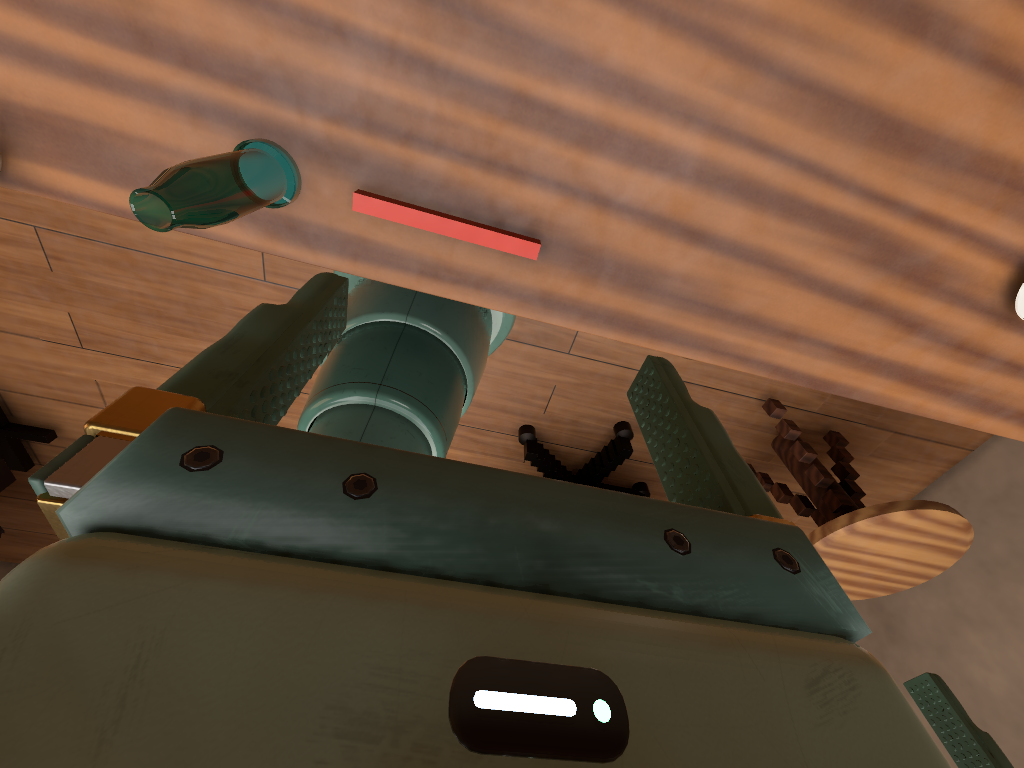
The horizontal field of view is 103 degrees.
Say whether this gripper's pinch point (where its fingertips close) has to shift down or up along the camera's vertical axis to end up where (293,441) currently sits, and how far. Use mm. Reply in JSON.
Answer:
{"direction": "down", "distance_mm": 25}

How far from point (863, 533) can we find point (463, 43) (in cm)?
139.8

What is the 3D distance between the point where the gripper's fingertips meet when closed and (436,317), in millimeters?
652

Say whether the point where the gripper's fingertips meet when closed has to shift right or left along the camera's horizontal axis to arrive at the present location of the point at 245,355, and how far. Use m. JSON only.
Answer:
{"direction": "left", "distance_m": 0.056}

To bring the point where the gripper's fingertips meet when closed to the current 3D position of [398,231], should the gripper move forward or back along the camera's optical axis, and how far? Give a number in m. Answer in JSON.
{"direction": "forward", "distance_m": 0.254}

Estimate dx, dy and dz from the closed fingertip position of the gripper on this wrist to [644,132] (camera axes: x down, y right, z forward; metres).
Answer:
(-0.205, 0.121, 0.204)

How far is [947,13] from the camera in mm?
310

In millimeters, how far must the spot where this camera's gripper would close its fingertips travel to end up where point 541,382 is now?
1332

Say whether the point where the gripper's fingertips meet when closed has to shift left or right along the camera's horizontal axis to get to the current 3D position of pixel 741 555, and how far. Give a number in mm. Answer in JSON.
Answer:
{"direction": "right", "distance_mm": 42}

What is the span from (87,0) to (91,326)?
1.507 metres

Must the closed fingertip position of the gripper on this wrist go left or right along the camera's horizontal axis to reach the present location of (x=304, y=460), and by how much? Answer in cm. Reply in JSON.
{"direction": "left", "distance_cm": 2.6}

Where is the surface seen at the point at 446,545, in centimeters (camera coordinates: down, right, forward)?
(2.2, -0.9, 5.4)

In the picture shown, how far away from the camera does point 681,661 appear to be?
0.050 meters

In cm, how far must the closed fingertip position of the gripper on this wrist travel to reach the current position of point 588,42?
31.2

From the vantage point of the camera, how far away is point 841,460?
1467 millimetres

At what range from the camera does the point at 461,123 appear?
35.3 centimetres

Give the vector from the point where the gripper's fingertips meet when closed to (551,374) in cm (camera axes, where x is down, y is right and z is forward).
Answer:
(-1.8, 14.6, 130.7)

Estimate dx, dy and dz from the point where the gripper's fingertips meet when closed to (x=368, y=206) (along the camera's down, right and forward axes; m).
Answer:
(-0.149, -0.129, 0.225)

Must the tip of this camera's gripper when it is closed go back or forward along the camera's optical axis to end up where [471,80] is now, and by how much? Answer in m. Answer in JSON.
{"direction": "forward", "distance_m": 0.183}

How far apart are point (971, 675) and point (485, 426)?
2.072 m
